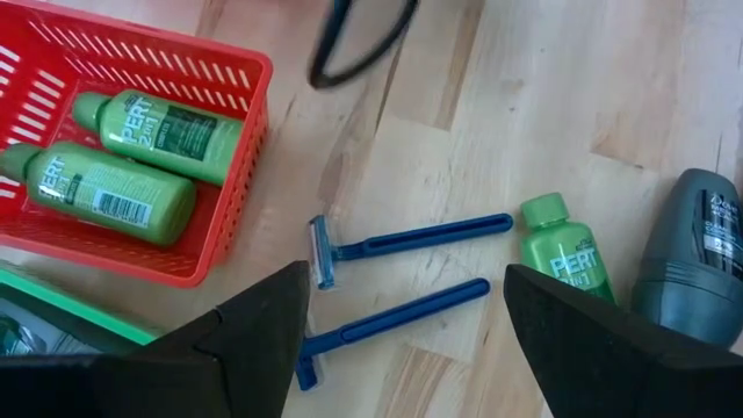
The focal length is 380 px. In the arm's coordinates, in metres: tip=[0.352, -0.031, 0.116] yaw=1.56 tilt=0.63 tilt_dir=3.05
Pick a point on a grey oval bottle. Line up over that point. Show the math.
Grey oval bottle: pixel (694, 261)
Where the gripper would land: (382, 298)
Gap right in the picture: about 0.151 m
Gap up in the picture: about 0.015 m
Picture right, in the arm's axes = (cos(yaw), sin(yaw)) = (cos(1.56), sin(1.56)) = (0.011, 1.000)
Picture up, in the arm's axes = (-sin(yaw), cos(yaw)) = (-1.000, 0.011)
Move = gap right * picture right + gap up * picture up = 0.151 * (0.011, 1.000) + 0.015 * (-1.000, 0.011) = (-0.013, 0.151) m
New position = tip + move = (0.352, -0.031) + (-0.013, 0.151) = (0.339, 0.120) m
Length of the move = sqrt((-0.013)^2 + 0.151^2) = 0.152 m
Lined up before moving (within 0.02 m)? 0.152 >= 0.02, so no
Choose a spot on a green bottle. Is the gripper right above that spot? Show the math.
Green bottle: pixel (567, 251)
Where the gripper would land: (382, 298)
Gap right in the picture: about 0.094 m
Gap up in the picture: about 0.022 m
Picture right, in the arm's axes = (cos(yaw), sin(yaw)) = (cos(1.56), sin(1.56)) = (0.011, 1.000)
Picture up, in the arm's axes = (-sin(yaw), cos(yaw)) = (-1.000, 0.011)
Move = gap right * picture right + gap up * picture up = 0.094 * (0.011, 1.000) + 0.022 * (-1.000, 0.011) = (-0.021, 0.094) m
New position = tip + move = (0.352, -0.031) + (-0.021, 0.094) = (0.331, 0.063) m
Length of the move = sqrt((-0.021)^2 + 0.094^2) = 0.096 m
Lined up (within 0.02 m)? 0.096 >= 0.02, so no
